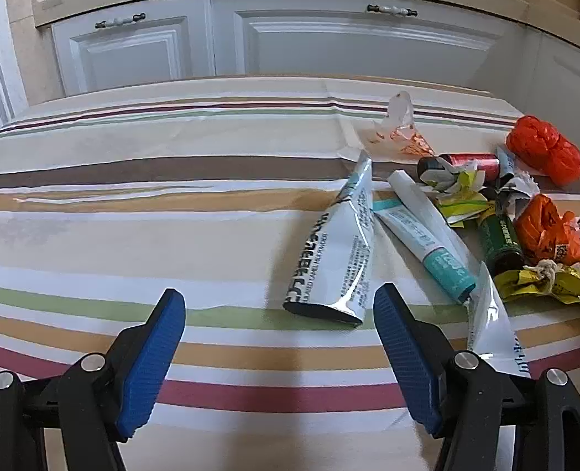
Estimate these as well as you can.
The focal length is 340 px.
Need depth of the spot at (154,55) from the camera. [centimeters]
62.6 cm.
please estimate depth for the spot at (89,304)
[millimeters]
157 mm.
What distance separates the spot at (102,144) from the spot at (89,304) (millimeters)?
196 mm.
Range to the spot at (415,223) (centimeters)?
19.7 cm.
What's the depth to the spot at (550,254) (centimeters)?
16.2 cm.
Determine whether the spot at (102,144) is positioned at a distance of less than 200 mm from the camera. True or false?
False.
